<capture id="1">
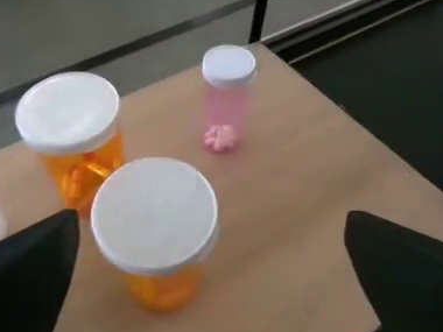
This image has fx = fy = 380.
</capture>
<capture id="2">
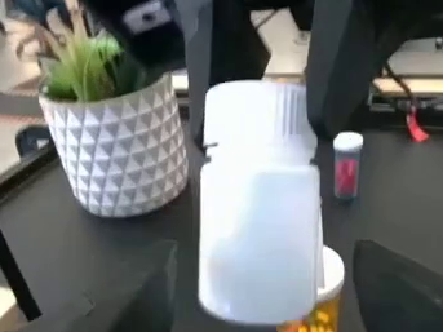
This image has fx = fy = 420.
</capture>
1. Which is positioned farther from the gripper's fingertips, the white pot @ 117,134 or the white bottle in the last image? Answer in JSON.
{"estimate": "white pot"}
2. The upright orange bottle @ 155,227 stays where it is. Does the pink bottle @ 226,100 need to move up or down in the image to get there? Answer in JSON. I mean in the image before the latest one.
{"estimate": "down"}
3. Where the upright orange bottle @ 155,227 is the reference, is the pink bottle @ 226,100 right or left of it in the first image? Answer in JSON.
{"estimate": "right"}
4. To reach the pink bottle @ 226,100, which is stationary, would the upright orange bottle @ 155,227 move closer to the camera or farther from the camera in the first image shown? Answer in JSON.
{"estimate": "farther"}
